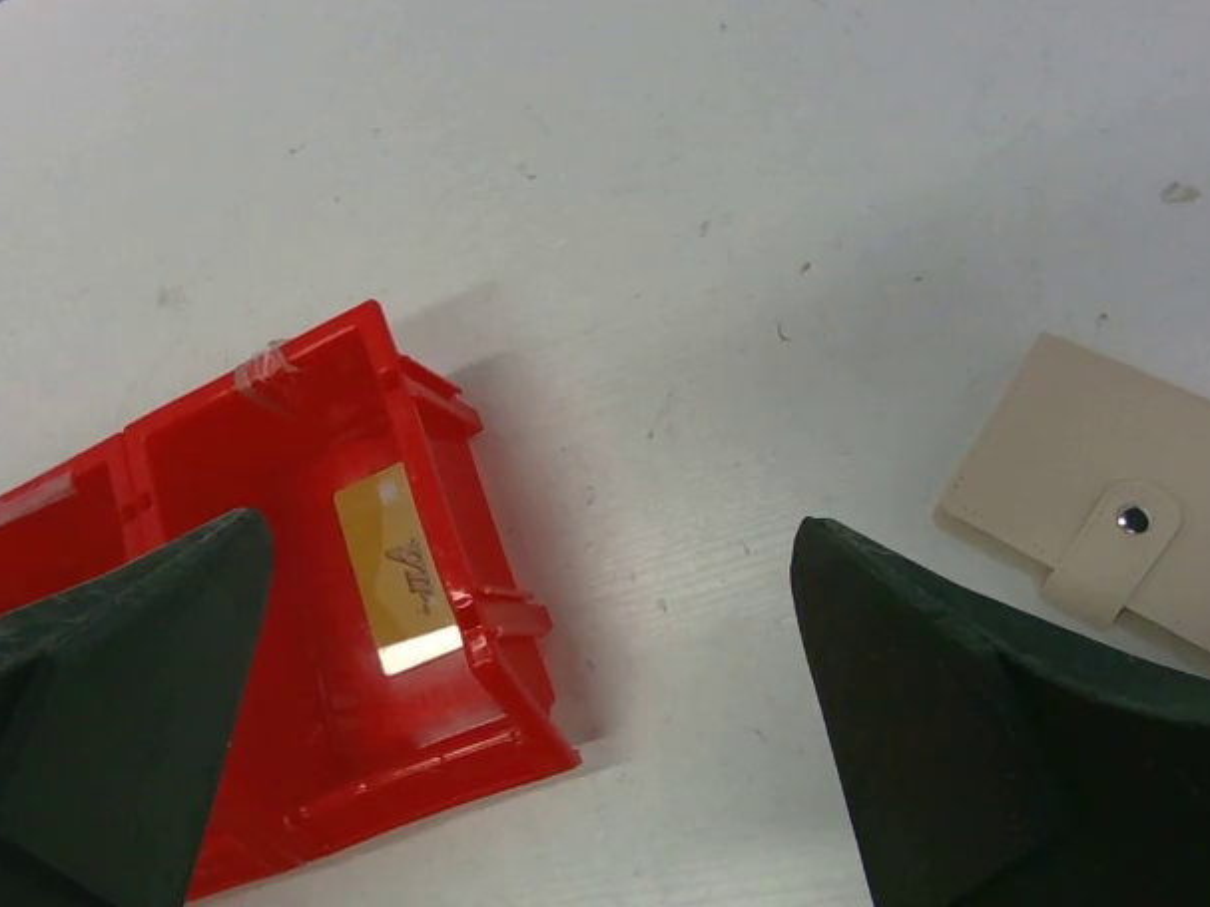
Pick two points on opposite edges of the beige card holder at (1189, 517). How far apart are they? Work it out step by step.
True size ≈ 8.0 cm
Opposite edges: (1110, 622), (1204, 400)
Size in pixels = √((1204 - 1110)² + (622 - 400)²) = 241 px
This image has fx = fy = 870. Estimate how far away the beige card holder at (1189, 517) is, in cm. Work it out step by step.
Depth = focal length · true size / size in pixels = 870 · 8.0 / 241 = 28.9 cm
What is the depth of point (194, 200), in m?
0.466
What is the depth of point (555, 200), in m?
0.391
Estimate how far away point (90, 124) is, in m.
0.508
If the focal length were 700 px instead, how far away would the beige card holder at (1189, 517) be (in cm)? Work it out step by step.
Depth = focal length · true size / size in pixels = 700 · 8.0 / 241 = 23.2 cm
